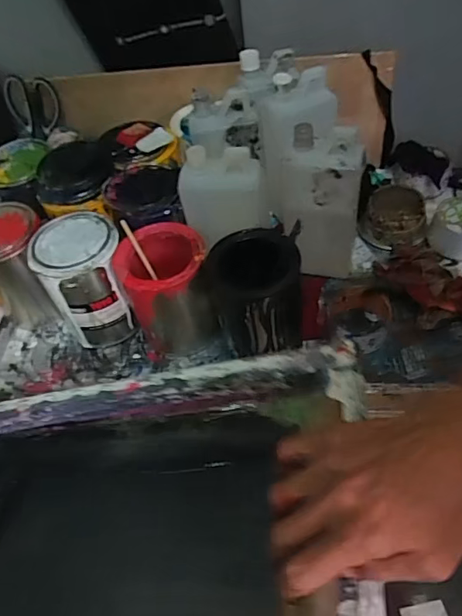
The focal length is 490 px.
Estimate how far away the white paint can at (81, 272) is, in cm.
66.6
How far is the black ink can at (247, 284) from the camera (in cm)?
62.9
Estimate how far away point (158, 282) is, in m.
0.594
